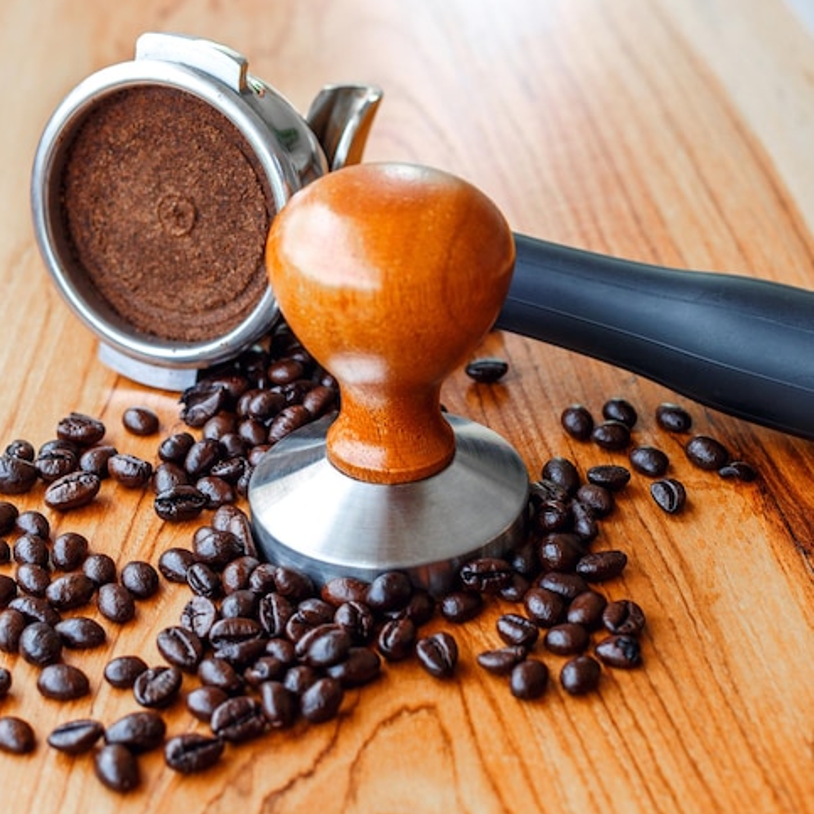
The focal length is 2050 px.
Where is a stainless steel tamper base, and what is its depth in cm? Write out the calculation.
Location: (390, 513)
Edges: (251, 516), (524, 506)
Span in pixels = √((524 − 251)² + (516 − 506)²) = 273 px
Actual span ≈ 5.5 cm
Depth = focal length × actual span / span in pixels = 2050 × 5.5 / 273 = 41.3 cm
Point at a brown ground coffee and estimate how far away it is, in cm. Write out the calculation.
Location: (169, 211)
Edges: (125, 90), (213, 336)
Span in pixels = √((213 − 125)² + (336 − 90)²) = 261 px
Actual span ≈ 6.1 cm
Depth = focal length × actual span / span in pixels = 2050 × 6.1 / 261 = 47.9 cm
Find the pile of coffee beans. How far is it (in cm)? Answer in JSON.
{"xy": [255, 604], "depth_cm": 40.5}
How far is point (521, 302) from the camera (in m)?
0.47
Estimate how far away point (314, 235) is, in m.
0.39
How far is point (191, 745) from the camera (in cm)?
37.3
